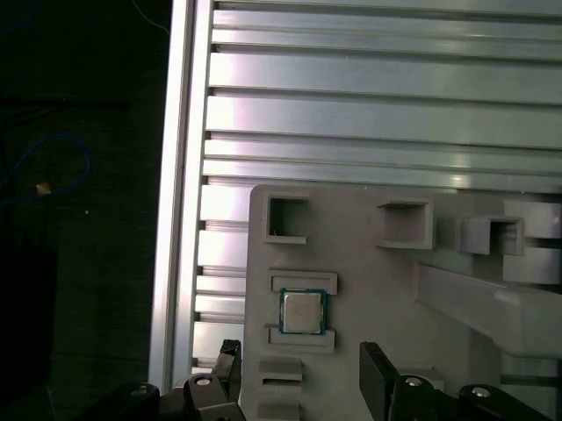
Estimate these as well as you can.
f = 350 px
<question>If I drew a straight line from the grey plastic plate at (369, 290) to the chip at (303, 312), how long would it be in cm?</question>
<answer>6.0cm</answer>
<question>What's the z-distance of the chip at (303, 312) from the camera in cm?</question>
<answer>28.0cm</answer>
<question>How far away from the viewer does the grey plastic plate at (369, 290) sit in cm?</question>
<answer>29.3cm</answer>
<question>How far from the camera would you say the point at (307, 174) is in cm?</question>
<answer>30.4cm</answer>
